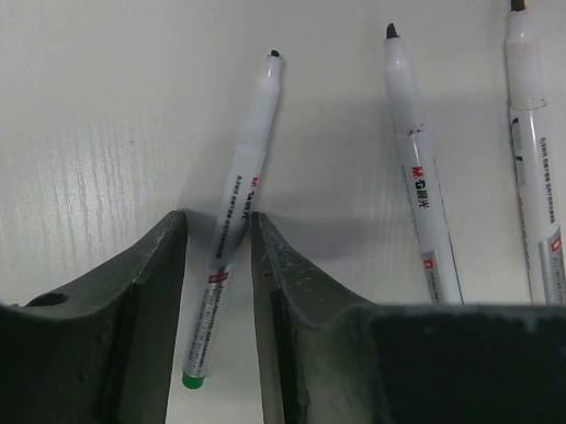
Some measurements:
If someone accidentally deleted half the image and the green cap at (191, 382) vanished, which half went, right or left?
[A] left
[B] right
[A] left

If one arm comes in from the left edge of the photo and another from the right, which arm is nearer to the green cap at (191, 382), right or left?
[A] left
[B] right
[A] left

